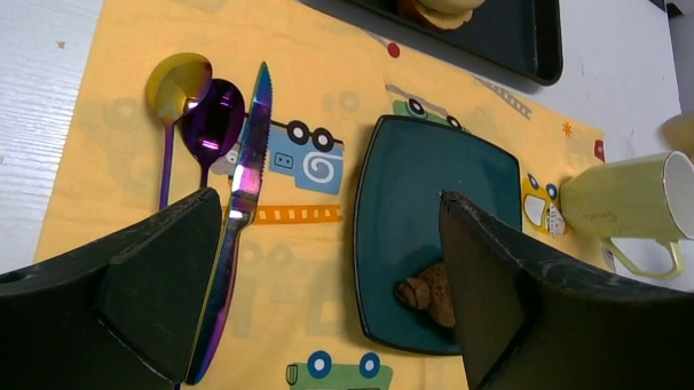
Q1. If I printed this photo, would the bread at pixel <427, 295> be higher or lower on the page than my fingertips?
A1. lower

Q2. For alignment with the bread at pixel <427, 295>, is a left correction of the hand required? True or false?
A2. false

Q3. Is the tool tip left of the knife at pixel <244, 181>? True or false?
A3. false

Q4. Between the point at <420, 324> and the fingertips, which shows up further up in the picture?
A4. the fingertips

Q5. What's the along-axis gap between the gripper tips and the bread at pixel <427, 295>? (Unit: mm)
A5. 47

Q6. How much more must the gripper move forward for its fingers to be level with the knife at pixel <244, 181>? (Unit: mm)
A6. 95

